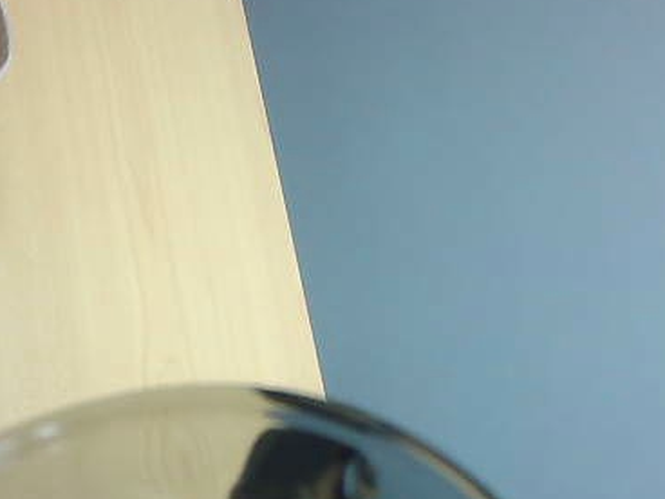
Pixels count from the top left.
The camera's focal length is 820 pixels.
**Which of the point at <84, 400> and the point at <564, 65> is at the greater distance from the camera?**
Looks like the point at <564, 65>.

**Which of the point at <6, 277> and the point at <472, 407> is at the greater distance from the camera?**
Looks like the point at <472, 407>.

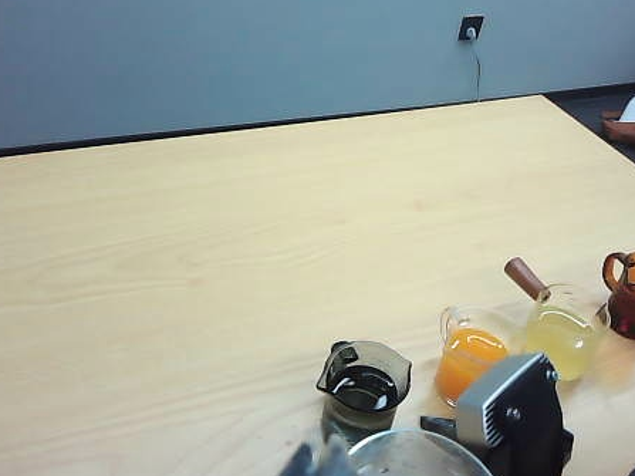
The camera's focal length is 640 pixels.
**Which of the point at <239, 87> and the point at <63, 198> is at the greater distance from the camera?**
Looks like the point at <239, 87>.

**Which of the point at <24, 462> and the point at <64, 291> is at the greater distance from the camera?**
Looks like the point at <64, 291>.

